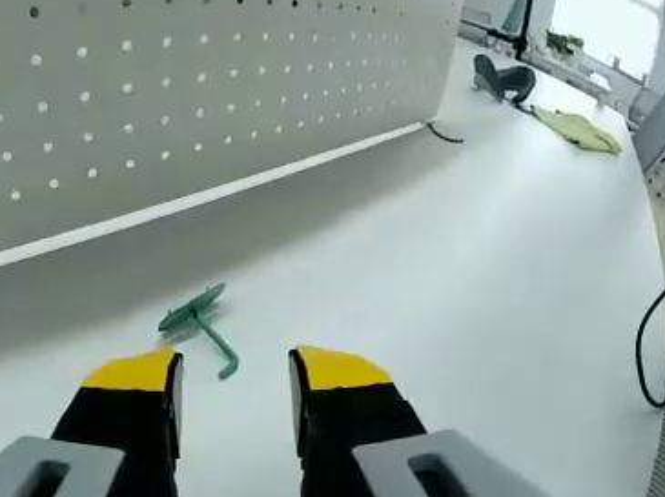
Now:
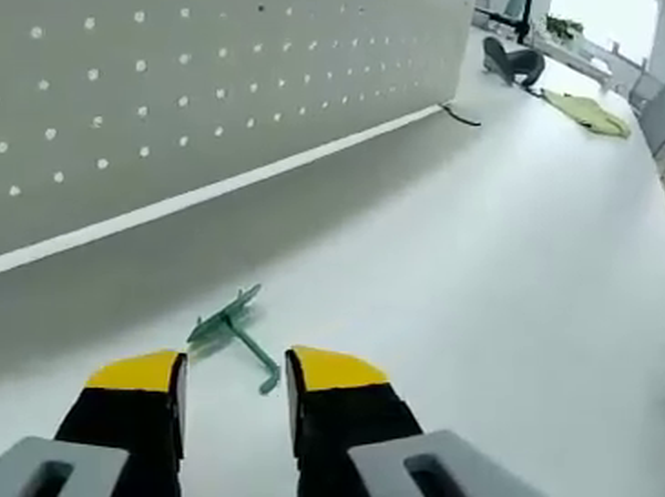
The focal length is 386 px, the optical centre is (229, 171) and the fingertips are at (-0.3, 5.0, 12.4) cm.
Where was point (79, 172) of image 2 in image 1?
[72, 179]
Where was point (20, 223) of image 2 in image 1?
[20, 223]
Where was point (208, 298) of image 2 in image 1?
[181, 294]
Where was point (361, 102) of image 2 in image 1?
[337, 121]
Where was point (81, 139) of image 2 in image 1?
[74, 150]
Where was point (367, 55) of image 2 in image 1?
[343, 77]
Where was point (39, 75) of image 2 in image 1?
[38, 97]
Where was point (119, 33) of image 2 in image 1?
[109, 59]
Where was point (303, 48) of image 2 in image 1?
[279, 71]
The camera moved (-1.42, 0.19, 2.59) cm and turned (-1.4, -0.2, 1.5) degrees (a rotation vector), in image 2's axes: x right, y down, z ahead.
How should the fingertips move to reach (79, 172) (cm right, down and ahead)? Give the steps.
Same point in image 1: (72, 179)
Lens distortion: small
Corrected for the turn = (72, 179) rotated by (1.4, 0.2, -1.5) degrees = (74, 174)
Parallax in x = 74 - 79 = -5 px, too small to triangulate
Depth ~ 19.8 cm
Right of the camera ~ -8.1 cm
Down from the camera ~ 0.1 cm
Offset = (right, down, depth) - fingertips = (-8.1, 0.1, 19.8) - (-0.3, 5.0, 12.4) = (-7.8, -4.9, 7.4) cm
Between the fingers? no
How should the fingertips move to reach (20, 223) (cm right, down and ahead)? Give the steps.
Same point in image 1: (20, 223)
Lens distortion: too large to triangulate
Depth ~ 18.9 cm
Right of the camera ~ -11.5 cm
Down from the camera ~ 2.9 cm
Offset = (right, down, depth) - fingertips = (-11.5, 2.9, 18.9) - (-0.3, 5.0, 12.4) = (-11.2, -2.1, 6.5) cm
Between the fingers? no
